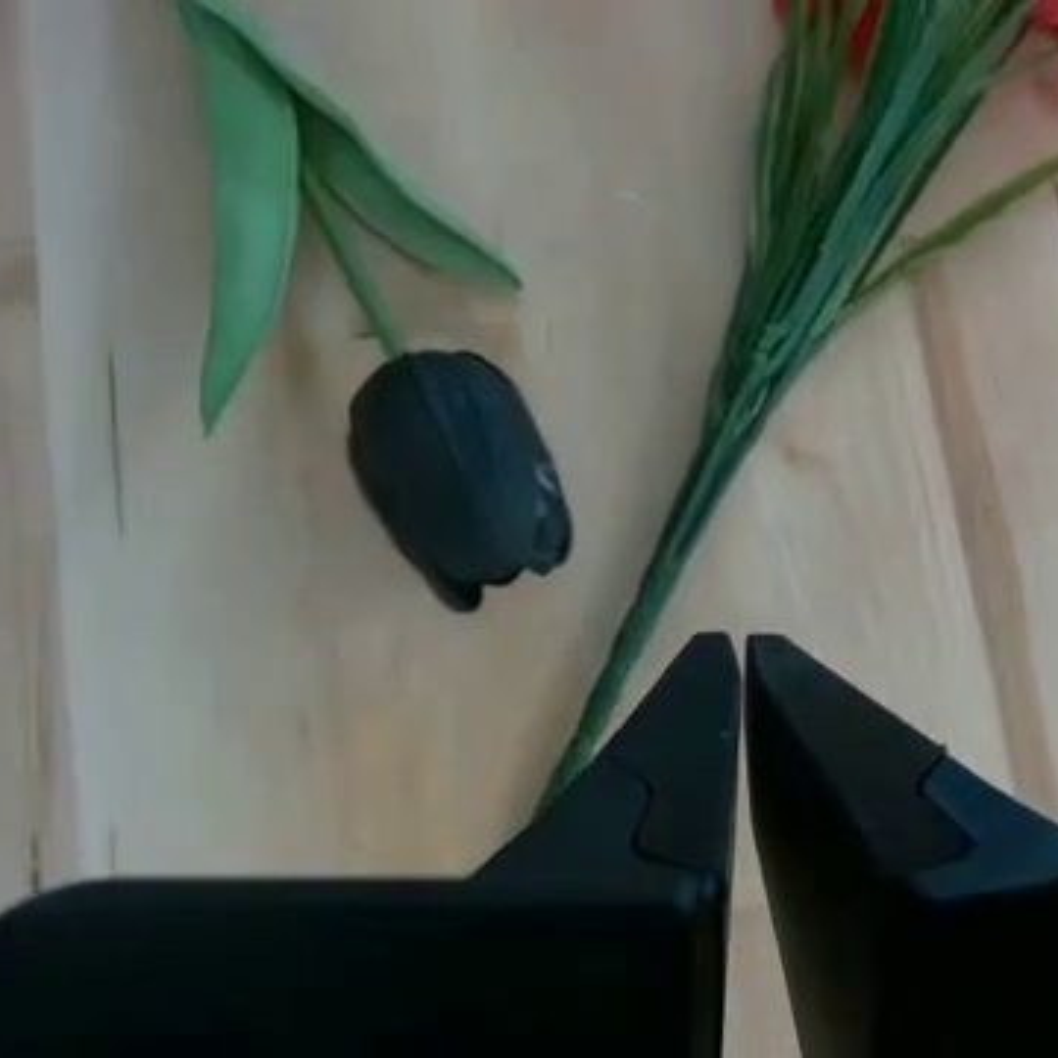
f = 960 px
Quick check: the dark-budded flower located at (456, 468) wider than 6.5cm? No.
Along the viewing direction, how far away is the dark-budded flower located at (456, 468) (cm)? It's roughly 16.0cm from the lens.
